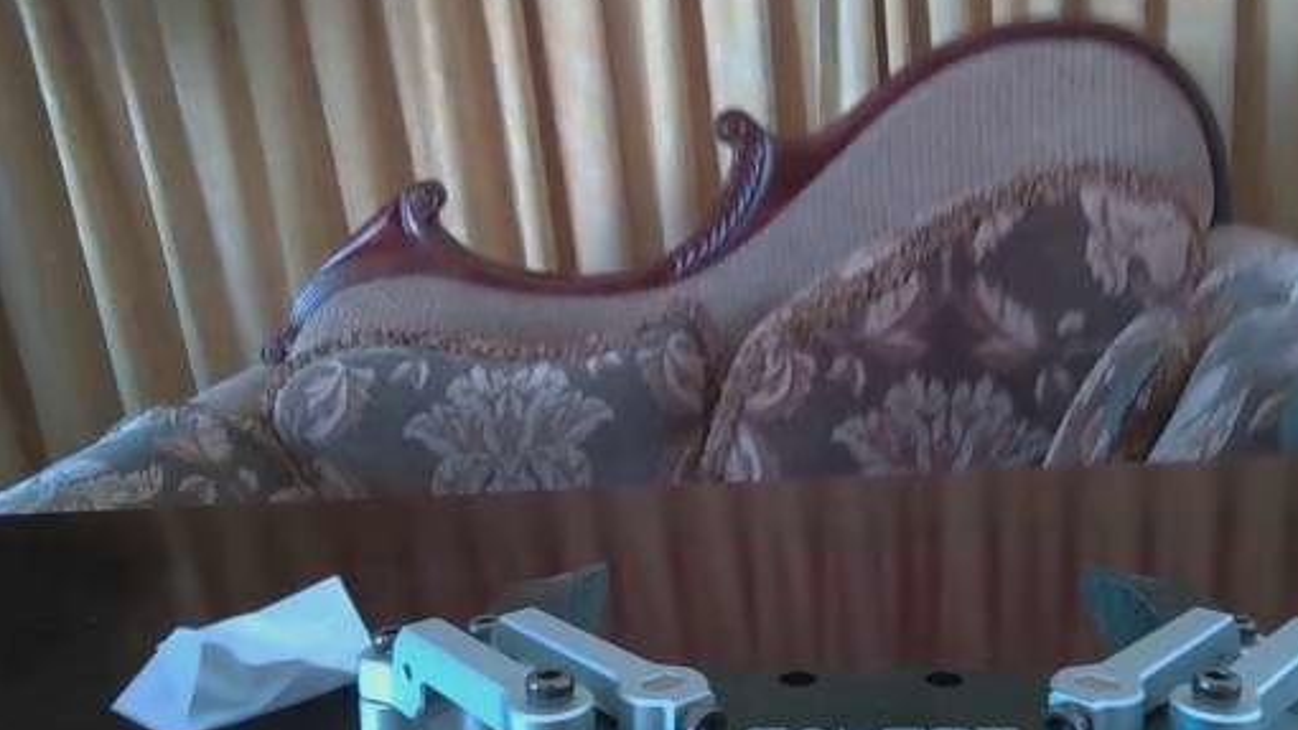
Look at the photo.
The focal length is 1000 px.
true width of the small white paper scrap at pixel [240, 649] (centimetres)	3.9
